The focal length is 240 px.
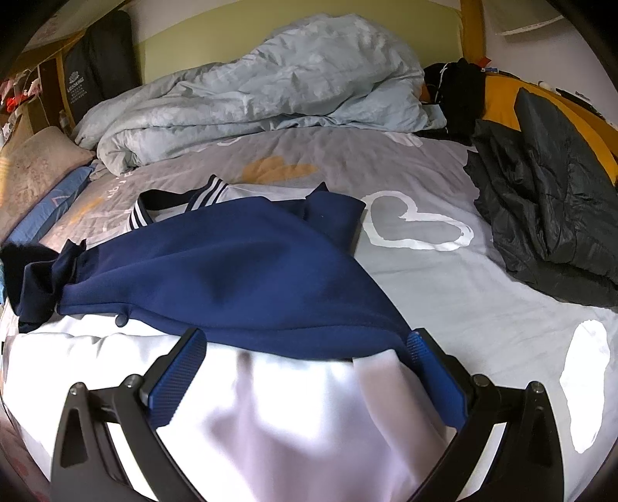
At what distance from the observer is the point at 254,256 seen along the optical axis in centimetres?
18.2

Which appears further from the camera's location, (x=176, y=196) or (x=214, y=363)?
(x=176, y=196)

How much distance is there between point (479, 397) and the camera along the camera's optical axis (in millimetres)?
54

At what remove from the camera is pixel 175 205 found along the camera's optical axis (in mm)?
340

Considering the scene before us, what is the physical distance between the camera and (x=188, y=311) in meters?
0.17

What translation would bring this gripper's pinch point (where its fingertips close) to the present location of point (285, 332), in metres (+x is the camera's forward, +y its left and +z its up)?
(0.003, 0.014, -0.004)

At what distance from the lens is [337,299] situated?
14.7 centimetres

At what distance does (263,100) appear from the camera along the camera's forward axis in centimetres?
45.8

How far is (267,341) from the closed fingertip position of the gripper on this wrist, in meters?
0.03

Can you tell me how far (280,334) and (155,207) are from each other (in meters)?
0.34

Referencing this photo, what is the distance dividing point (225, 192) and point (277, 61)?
0.47 meters

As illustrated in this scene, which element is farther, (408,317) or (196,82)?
(196,82)

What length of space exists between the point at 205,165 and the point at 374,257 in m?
0.42

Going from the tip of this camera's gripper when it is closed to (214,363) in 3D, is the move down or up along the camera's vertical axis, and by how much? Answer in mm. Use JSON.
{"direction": "down", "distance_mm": 27}

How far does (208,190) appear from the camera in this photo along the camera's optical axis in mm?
307

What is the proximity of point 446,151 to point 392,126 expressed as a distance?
15.1cm

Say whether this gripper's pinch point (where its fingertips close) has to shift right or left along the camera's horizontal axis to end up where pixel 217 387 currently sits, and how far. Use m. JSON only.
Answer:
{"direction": "left", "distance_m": 0.055}

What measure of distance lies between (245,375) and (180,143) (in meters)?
0.63

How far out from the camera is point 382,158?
36.6 centimetres

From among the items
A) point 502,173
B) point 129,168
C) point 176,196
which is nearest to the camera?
point 502,173

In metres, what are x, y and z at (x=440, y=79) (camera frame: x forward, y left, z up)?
(0.514, -0.442, 0.603)

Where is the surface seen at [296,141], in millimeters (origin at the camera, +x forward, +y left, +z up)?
(465, 24, 257)

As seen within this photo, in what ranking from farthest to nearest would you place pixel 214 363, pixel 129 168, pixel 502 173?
1. pixel 129 168
2. pixel 502 173
3. pixel 214 363

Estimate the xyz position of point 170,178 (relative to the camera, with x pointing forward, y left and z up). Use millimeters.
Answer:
(448, 308, 187)

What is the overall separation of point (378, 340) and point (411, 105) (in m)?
0.56

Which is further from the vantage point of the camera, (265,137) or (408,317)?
(265,137)

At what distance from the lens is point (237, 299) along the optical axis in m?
0.17
